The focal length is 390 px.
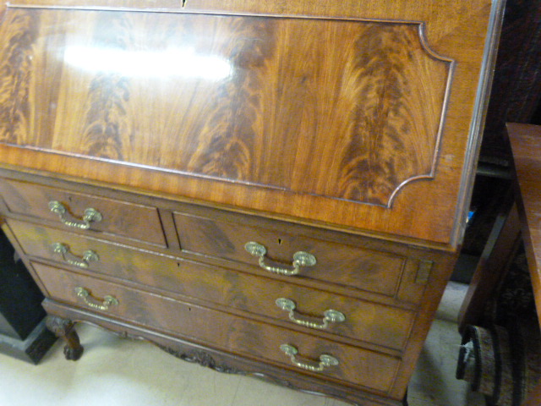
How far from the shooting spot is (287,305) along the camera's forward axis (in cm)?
93

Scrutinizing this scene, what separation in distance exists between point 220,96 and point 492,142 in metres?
1.01

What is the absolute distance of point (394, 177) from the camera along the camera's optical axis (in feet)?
2.42

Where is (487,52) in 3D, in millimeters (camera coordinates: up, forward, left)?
(277, 722, -400)

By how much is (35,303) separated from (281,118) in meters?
1.30

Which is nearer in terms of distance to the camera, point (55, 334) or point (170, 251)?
point (170, 251)

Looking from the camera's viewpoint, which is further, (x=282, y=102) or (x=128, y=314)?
(x=128, y=314)

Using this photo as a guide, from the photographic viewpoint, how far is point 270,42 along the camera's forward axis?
2.71ft

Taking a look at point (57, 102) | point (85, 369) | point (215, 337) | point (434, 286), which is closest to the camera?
point (434, 286)

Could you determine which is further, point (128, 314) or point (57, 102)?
point (128, 314)

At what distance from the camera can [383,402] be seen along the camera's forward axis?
3.44 feet

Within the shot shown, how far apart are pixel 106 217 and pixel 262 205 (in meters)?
0.42

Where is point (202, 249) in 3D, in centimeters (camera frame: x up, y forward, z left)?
(-11, 93, 16)

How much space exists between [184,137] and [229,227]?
0.71 feet

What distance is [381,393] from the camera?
1.05m

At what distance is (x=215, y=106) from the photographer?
0.84 metres

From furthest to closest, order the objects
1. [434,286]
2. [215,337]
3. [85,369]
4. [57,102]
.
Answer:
[85,369]
[215,337]
[57,102]
[434,286]

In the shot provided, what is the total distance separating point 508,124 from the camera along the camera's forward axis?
3.73 feet

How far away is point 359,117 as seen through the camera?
77 cm

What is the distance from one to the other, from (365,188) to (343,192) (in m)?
0.04

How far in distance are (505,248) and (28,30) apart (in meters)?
1.49

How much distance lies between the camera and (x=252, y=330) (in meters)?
1.06

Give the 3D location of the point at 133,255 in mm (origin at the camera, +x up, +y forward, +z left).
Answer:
(-139, 1029, 359)
